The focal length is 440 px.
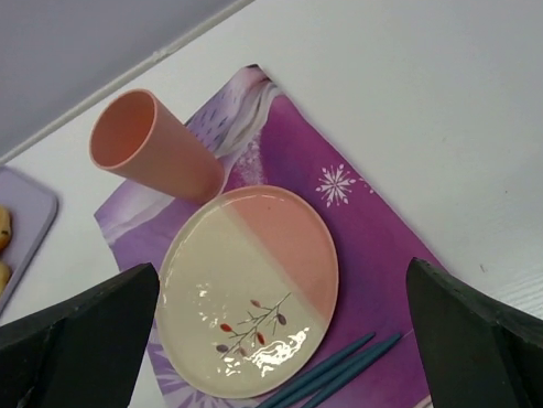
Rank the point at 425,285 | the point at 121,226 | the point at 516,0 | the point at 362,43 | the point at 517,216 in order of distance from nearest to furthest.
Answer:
1. the point at 425,285
2. the point at 517,216
3. the point at 516,0
4. the point at 362,43
5. the point at 121,226

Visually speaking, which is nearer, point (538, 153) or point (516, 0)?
point (538, 153)

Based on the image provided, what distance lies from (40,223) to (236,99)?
1.159 ft

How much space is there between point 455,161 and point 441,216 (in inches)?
2.08

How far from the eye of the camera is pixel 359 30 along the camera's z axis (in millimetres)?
489

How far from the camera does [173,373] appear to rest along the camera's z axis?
432 millimetres

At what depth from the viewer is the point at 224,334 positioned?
1.372 feet

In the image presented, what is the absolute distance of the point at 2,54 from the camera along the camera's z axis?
0.627m

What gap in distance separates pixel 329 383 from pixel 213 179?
24.8 cm

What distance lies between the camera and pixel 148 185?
0.445 metres

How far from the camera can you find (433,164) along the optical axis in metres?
0.386

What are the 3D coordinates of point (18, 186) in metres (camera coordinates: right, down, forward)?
(-0.404, -0.027, 0.714)

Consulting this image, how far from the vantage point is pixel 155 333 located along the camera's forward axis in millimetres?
462

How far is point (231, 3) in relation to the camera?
0.629 meters

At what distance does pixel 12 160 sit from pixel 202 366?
55.5 cm

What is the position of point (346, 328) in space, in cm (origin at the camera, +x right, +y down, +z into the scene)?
(6.4, 10.6, 36.6)

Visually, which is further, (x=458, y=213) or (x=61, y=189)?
(x=61, y=189)

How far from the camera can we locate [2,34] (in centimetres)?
60.2

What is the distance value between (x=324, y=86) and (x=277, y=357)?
29.0cm

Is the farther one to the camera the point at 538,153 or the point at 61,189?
the point at 61,189

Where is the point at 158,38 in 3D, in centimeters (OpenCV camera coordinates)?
(-16.7, -24.5, 65.8)

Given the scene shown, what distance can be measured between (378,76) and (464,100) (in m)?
0.095

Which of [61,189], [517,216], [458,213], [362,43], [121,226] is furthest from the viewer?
[61,189]
